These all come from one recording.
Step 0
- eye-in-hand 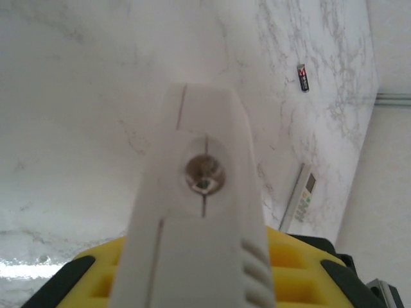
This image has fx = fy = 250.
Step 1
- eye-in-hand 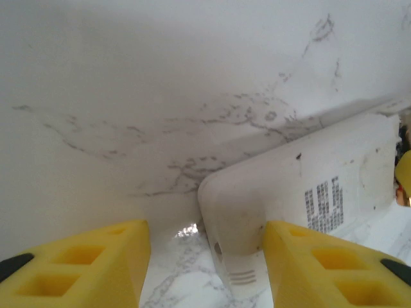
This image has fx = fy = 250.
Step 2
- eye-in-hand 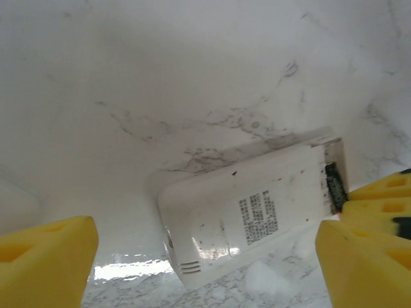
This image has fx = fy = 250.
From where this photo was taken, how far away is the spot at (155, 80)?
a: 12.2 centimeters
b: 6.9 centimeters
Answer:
a
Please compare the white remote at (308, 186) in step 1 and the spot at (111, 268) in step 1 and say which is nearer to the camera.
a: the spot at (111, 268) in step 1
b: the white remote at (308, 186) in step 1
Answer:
a
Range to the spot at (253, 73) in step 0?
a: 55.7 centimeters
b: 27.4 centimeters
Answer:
b
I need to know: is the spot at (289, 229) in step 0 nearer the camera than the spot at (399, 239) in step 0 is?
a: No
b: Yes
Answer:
b
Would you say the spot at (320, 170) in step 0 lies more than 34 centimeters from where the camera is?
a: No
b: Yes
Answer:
b
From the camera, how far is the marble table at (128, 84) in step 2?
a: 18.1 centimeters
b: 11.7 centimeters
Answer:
b
